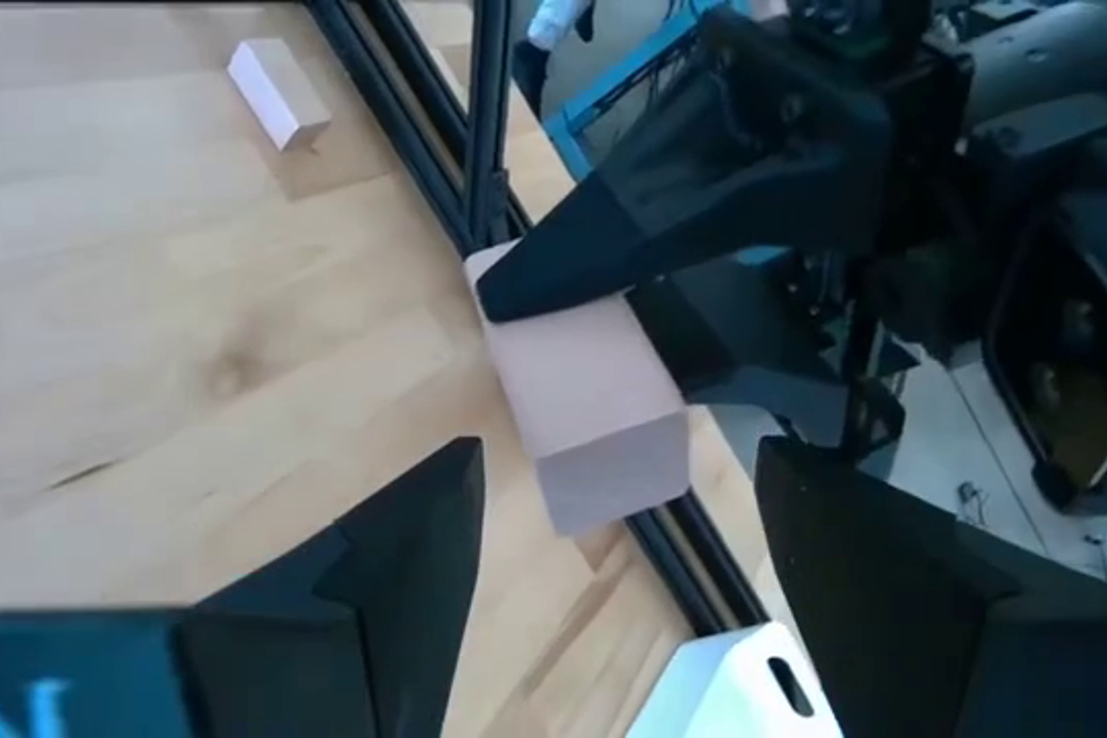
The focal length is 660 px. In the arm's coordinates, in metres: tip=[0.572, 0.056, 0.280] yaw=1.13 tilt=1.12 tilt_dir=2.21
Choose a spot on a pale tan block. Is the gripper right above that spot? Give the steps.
Pale tan block: at (593, 398)
Going straight down, the gripper lands at: (546, 504)
Offset right in the image ≈ 0.002 m
Offset up in the image ≈ 0.019 m
Image right, in the arm's axes = (cos(yaw), sin(yaw)) = (cos(1.13), sin(1.13)) = (0.427, 0.904)
Image up, in the arm's axes = (-sin(yaw), cos(yaw)) = (-0.904, 0.427)
Move = offset right * image right + offset up * image up = 0.002 * (0.427, 0.904) + 0.019 * (-0.904, 0.427) = (-0.016, 0.010) m
Target = tip + move = (0.572, 0.056) + (-0.016, 0.010) = (0.556, 0.066) m
Length of the move = sqrt((-0.016)^2 + 0.010^2) = 0.019 m
Lined up (within 0.02 m)? 0.019 < 0.02, so yes
